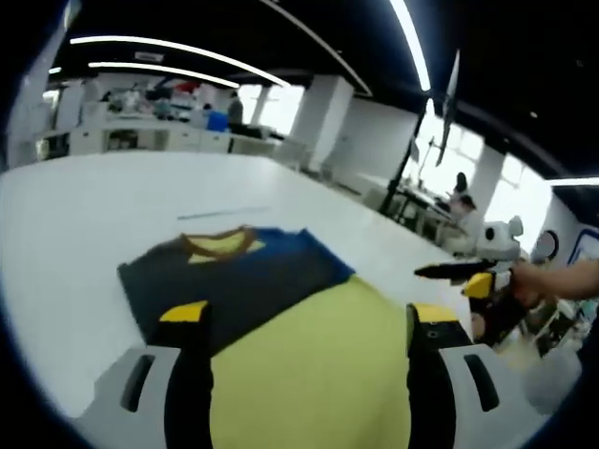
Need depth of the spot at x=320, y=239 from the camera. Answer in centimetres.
44.4
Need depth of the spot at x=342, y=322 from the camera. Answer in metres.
0.240
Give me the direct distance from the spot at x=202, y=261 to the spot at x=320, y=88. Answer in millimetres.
4731
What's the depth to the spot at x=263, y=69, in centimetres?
431.4
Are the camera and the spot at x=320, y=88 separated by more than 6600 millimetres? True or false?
false
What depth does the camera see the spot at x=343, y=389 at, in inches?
5.9
